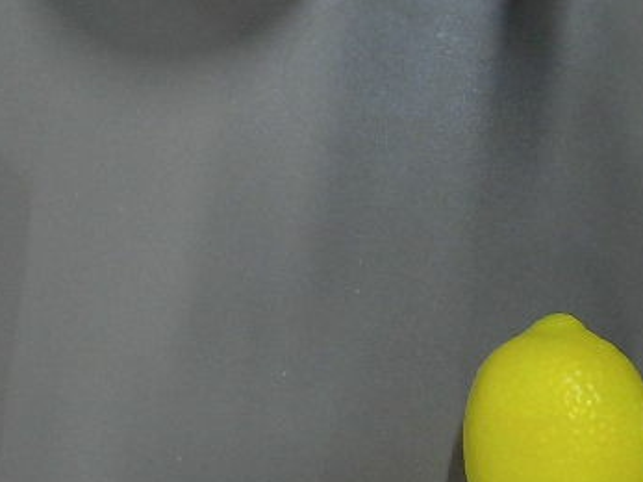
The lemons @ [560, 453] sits 26.7 cm from the camera.
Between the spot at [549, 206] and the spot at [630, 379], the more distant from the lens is the spot at [549, 206].
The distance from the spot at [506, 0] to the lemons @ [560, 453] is 19.6 cm.
